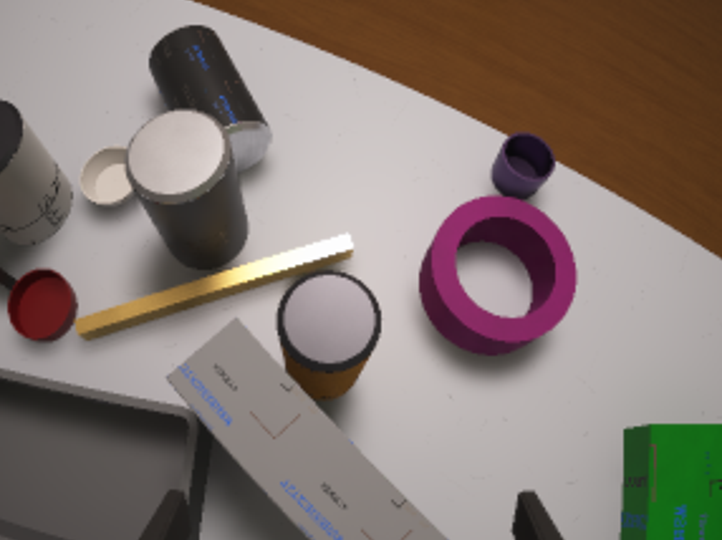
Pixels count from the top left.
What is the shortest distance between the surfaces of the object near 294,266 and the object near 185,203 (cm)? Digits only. 1
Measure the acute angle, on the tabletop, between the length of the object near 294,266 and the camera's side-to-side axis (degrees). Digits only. 20
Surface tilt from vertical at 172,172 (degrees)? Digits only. 90
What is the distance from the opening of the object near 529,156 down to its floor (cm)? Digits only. 3
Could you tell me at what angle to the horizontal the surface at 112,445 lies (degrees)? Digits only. 0
